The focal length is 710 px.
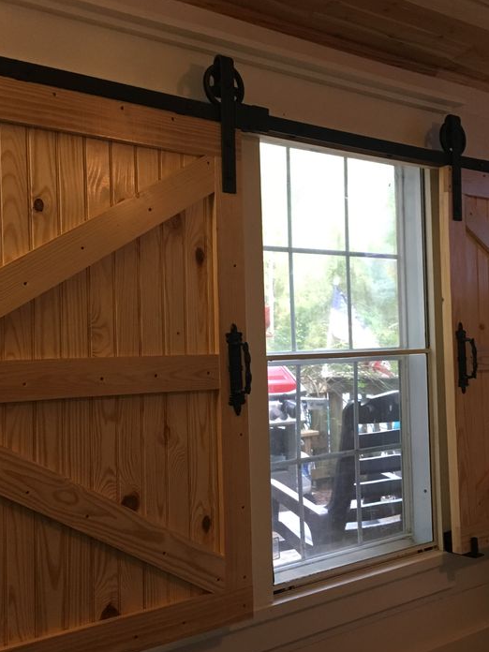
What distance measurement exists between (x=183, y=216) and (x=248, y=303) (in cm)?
43

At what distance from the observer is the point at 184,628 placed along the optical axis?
2186 mm

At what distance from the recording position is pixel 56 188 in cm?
208

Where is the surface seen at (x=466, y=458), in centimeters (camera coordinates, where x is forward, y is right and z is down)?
(300, 95, 57)

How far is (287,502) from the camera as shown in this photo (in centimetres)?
281

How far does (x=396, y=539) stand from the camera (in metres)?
3.10

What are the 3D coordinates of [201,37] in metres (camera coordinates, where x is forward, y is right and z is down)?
(2.43, -0.14, -0.98)

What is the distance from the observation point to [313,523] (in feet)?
9.40

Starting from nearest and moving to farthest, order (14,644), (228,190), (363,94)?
(14,644) < (228,190) < (363,94)

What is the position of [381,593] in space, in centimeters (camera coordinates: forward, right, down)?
(284, 56, 109)

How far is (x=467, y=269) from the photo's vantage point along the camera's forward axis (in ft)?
10.2

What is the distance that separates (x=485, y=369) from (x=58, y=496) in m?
1.99

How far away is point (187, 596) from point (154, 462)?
1.44 ft

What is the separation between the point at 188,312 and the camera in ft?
7.55

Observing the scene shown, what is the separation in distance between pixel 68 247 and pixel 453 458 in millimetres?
1838

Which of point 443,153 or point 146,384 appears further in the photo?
point 443,153

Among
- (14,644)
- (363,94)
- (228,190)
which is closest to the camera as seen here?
(14,644)

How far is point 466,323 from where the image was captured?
309 centimetres

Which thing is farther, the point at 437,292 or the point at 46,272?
the point at 437,292

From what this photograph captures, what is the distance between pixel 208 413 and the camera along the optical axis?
232cm

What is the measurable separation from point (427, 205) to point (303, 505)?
4.67 feet

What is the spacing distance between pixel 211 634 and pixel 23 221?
1.47 metres

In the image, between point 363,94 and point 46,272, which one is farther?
point 363,94
